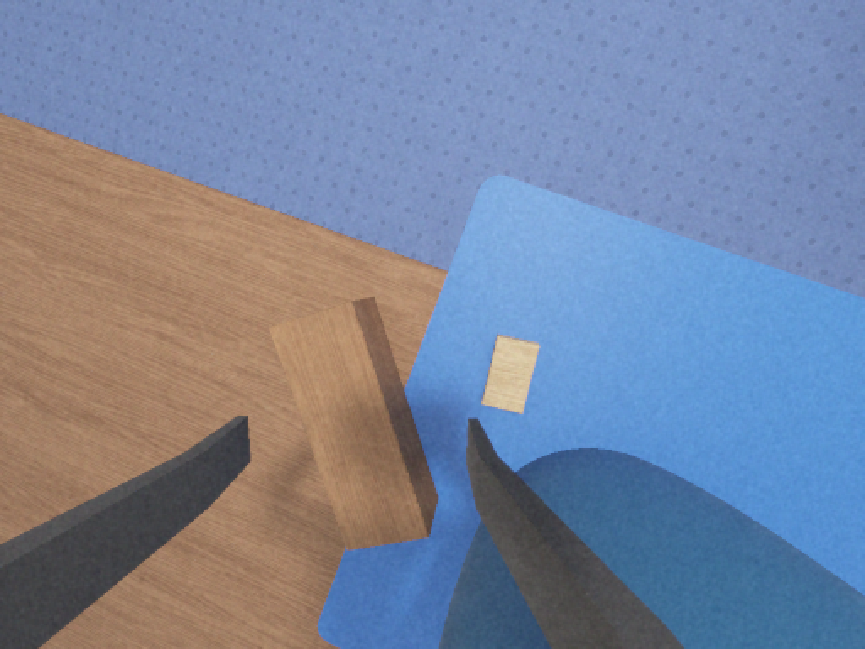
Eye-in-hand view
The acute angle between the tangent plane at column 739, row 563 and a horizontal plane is 85 degrees.
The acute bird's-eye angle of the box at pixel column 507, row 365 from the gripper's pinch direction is 80 degrees.
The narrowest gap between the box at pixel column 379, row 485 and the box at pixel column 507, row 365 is 5.9 cm.
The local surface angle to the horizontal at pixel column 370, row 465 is 0 degrees.
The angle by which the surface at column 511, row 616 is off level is 87 degrees.
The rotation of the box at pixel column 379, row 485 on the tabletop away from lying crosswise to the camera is 73 degrees.
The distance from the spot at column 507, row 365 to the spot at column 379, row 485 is 12.5 cm.
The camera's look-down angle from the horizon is 78 degrees.
